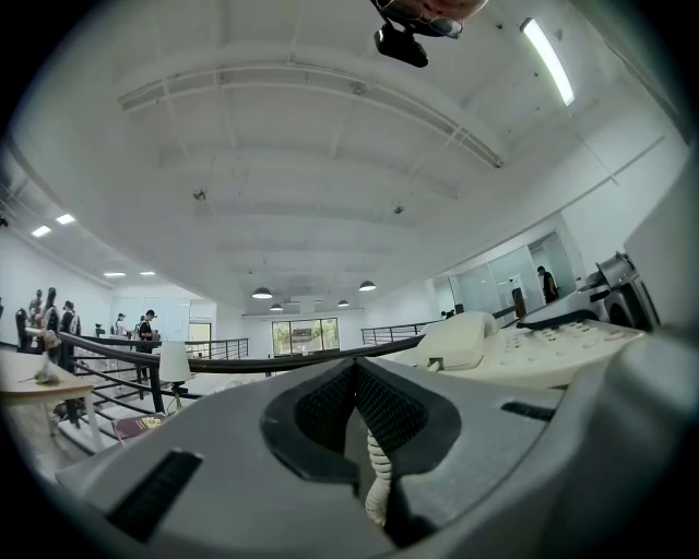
Okay, how far behind pixel (246, 214) does pixel (425, 278) sit? Answer in a sentence.
=> The distance from the camera to pixel (425, 278) minus the distance to pixel (246, 214) comes out to 1.21 metres.
Does pixel (436, 226) fall at a range of less than 2 metres from the camera?
=> No
Depth of pixel (499, 281) from the viewer? Answer in a sentence.
=> Seen from the camera, pixel (499, 281) lies at a depth of 3.99 metres.
Compare pixel (312, 163) with pixel (449, 308): which one is closer to the camera? Answer in a sentence.
=> When pixel (312, 163) and pixel (449, 308) are compared by distance to the camera, the closer is pixel (312, 163).
